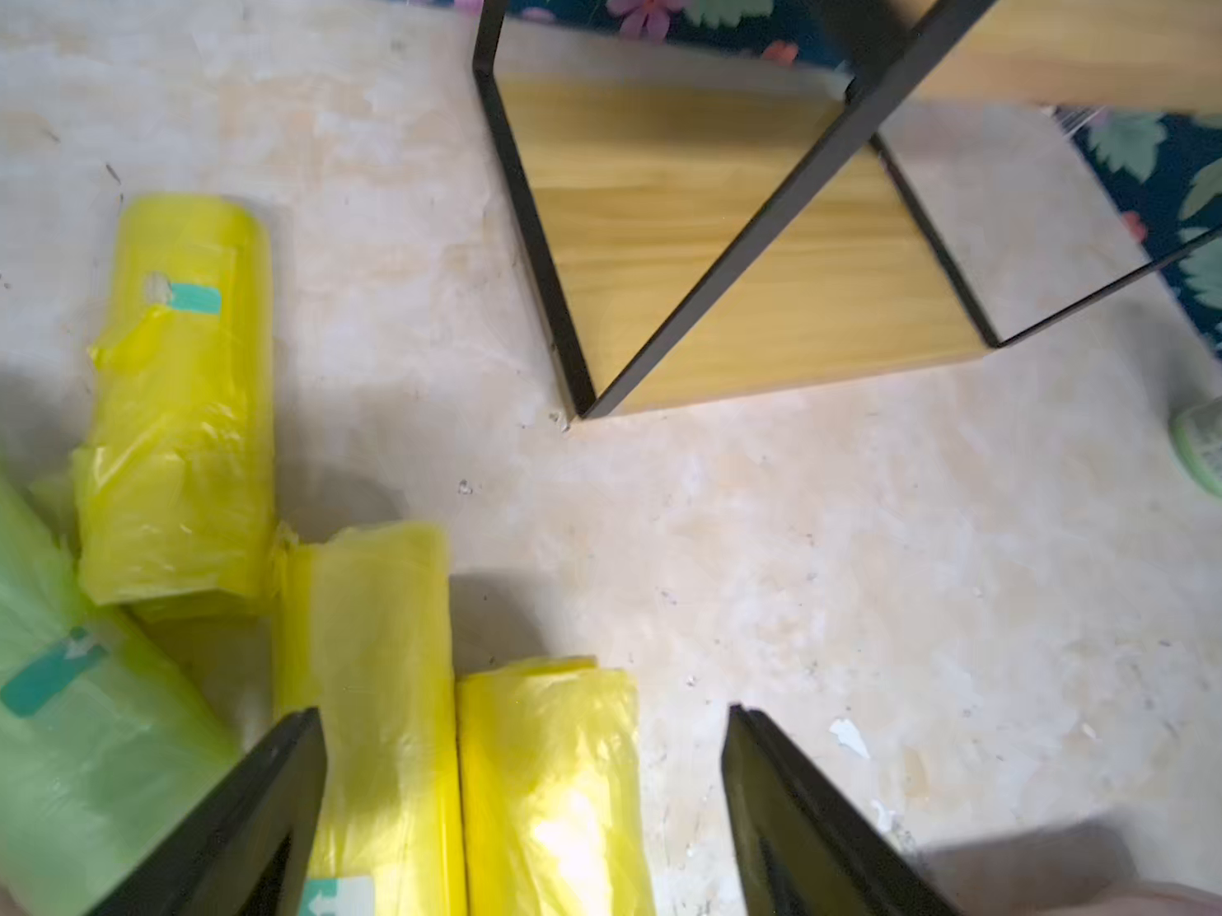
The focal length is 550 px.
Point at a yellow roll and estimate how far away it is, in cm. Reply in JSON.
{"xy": [547, 715], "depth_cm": 15.8}
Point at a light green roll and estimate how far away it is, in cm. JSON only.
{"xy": [58, 739], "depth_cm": 13.2}
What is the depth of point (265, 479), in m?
0.183
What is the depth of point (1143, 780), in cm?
26.8
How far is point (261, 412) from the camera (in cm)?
19.0
